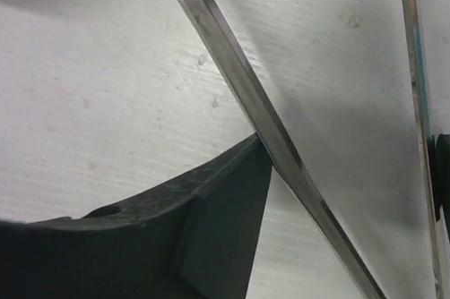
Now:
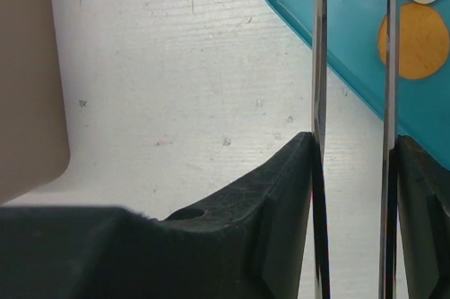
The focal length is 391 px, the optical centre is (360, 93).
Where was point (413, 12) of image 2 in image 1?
out of view
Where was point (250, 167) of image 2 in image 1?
[375, 76]
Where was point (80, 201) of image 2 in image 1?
[64, 41]
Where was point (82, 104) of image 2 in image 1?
out of view
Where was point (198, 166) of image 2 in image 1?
[289, 45]
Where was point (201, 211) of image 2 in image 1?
on the gripper
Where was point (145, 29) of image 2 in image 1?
out of view
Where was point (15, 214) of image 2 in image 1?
on the gripper
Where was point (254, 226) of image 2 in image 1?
on the gripper
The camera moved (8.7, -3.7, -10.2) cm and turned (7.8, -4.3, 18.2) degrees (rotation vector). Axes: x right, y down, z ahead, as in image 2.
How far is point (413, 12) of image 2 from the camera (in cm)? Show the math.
Same point in image 1: out of view, so can't triangulate
Estimated depth ≈ 21.9 cm
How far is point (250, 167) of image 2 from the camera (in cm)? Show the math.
Same point in image 1: (375, 76)
Lens distortion: small
Without the rotation = (375, 76) rotated by (-7.8, 4.3, -18.2) degrees = (406, 120)
Disparity in x = 406 − 250 = 156 px
Pixels from centre = 406 − 360 = 46 px
Depth = (focal length × move right − pixels from centre × move ahead) / disparity = (391 × 8.7 − 46 × (-10.2)) / 156 = (3401.7 − (-469.2)) / 156 = 3870.9 / 156 = 24.8 cm
